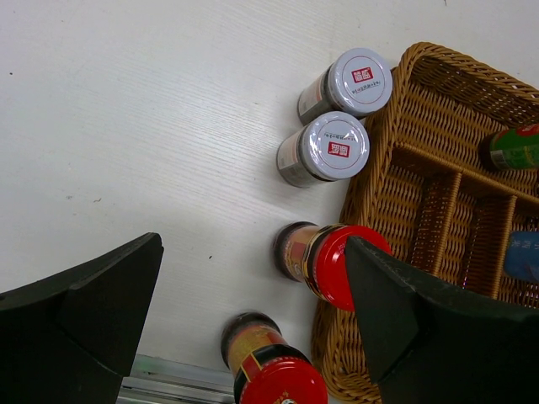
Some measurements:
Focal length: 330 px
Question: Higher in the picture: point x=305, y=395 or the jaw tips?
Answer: the jaw tips

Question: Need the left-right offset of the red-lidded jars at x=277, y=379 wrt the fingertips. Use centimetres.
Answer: right 1.6 cm

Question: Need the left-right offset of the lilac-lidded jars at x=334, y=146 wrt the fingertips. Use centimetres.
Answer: right 6.7 cm

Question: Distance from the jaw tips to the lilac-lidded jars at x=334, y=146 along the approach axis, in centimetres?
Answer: approx. 14.4 cm

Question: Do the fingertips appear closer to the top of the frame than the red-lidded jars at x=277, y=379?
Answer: yes

